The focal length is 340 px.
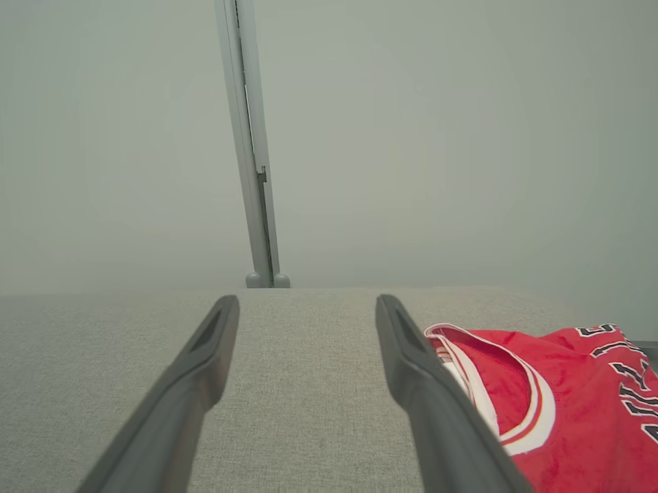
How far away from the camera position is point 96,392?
0.977 feet

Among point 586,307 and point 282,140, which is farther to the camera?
point 586,307

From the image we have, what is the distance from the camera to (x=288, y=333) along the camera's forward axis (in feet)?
1.271

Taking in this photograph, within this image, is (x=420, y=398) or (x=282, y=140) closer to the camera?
(x=420, y=398)

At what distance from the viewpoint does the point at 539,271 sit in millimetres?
804

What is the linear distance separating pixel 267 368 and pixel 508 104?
655 mm

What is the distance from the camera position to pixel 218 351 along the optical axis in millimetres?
79

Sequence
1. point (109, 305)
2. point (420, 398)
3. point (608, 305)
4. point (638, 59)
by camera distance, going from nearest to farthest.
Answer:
point (420, 398) → point (109, 305) → point (638, 59) → point (608, 305)

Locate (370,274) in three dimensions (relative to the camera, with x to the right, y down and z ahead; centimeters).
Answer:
(9.8, 7.0, 82.4)

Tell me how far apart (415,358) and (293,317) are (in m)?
0.353

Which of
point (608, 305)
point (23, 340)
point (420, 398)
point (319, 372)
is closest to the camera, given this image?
point (420, 398)

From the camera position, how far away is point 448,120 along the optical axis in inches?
27.23

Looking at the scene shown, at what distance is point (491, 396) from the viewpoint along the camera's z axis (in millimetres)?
276

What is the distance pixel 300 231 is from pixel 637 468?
0.658 metres

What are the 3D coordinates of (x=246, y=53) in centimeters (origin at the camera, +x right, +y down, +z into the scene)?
(-16.0, -36.9, 66.2)

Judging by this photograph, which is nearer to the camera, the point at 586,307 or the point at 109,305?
the point at 109,305

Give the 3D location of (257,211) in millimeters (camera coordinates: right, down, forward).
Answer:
(-169, -81, 787)

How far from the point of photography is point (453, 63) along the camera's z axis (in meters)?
0.656

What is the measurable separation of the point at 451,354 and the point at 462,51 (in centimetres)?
57.3

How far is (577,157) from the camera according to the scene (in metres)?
0.707

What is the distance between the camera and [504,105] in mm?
678

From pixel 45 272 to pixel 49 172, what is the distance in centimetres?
28.8

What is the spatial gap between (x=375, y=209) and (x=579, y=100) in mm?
417
